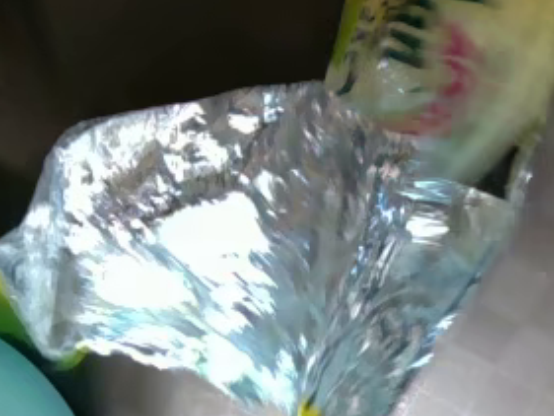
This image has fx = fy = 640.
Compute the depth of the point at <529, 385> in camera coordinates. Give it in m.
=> 0.14 meters
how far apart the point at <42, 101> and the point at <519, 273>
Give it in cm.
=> 11 centimeters
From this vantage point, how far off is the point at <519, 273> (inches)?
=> 6 inches
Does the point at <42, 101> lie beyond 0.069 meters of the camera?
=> yes
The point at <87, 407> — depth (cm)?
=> 15 centimeters
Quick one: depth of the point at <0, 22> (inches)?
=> 6 inches
